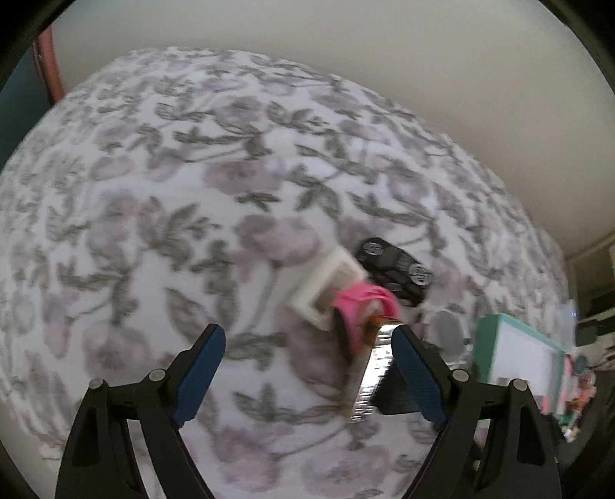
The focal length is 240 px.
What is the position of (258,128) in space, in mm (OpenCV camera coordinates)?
(-53, -149, 226)

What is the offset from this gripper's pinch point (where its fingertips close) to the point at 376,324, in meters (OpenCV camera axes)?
(0.042, 0.001, 0.003)

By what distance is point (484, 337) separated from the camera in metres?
0.184

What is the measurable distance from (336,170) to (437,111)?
0.288m

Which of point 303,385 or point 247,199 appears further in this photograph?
point 247,199

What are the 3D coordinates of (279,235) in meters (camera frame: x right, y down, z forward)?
(-0.021, -0.023, 0.188)

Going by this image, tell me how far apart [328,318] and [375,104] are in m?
0.327

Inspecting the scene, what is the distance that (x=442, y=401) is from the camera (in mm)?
60

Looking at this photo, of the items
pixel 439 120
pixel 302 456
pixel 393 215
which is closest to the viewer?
pixel 302 456

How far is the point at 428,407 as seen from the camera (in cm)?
6.7

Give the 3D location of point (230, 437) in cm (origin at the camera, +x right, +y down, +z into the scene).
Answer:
(-5.4, 12.3, 12.8)

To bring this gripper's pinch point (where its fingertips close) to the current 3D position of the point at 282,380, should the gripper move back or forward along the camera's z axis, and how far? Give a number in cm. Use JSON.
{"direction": "forward", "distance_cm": 2.1}

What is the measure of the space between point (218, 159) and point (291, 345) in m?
0.181

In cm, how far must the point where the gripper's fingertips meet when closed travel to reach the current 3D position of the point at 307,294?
2.1

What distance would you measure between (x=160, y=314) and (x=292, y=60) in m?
0.447

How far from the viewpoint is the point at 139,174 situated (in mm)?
178

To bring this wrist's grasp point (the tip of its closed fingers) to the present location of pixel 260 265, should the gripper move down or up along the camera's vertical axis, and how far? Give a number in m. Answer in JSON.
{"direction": "up", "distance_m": 0.033}

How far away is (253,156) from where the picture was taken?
21.0 centimetres

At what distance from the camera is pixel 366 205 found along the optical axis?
21.6cm

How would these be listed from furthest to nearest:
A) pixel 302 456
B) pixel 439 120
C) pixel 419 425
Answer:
pixel 439 120 > pixel 419 425 > pixel 302 456

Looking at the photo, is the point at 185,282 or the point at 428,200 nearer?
the point at 185,282

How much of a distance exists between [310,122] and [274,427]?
12.04 inches

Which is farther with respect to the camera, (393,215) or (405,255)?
(393,215)

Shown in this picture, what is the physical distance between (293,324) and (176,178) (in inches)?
6.42

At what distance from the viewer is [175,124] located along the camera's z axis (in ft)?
0.684

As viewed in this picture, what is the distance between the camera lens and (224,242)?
0.575 feet

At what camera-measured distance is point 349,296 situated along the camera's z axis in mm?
141
